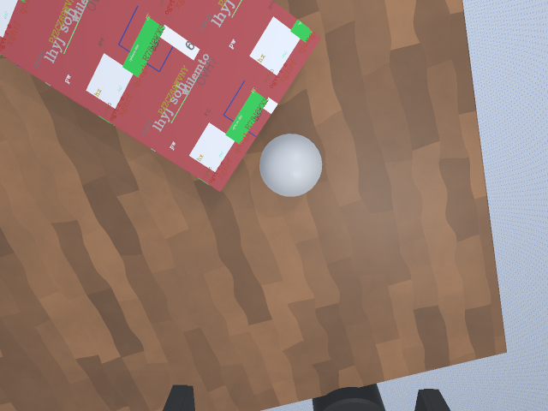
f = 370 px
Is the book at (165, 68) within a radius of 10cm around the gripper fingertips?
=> Nope
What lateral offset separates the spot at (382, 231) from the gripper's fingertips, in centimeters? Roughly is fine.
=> Right: 10cm
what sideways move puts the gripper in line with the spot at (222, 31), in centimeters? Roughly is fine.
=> Left: 5cm
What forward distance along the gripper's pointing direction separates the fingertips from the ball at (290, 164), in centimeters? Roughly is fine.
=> 21cm
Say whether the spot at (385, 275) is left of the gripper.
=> Nope
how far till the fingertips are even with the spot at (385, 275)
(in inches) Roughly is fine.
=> 10in
